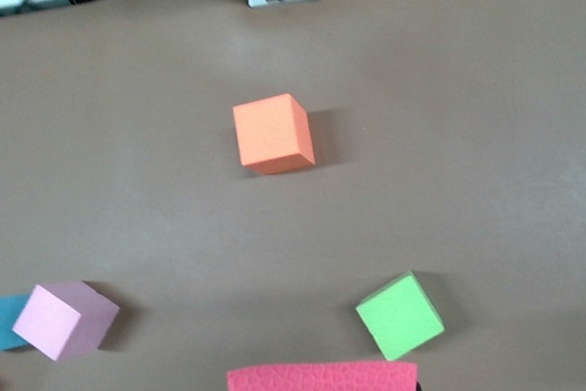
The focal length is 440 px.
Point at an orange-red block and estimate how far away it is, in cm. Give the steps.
Pixel: (271, 127)
Endpoints: (266, 98), (280, 172)
Size in the image = sqrt((280 - 266)^2 + (172 - 98)^2) = 75 px
Real size ≈ 7.5 cm
Depth = focal length * real size / size in the image = 440 * 7.5 / 75 = 44.0 cm
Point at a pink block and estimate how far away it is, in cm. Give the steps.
Pixel: (66, 319)
Endpoints: (46, 354), (84, 284)
Size in the image = sqrt((84 - 46)^2 + (354 - 284)^2) = 80 px
Real size ≈ 8.6 cm
Depth = focal length * real size / size in the image = 440 * 8.6 / 80 = 47.3 cm
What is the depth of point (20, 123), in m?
0.545
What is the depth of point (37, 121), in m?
0.541
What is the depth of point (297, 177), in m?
0.485
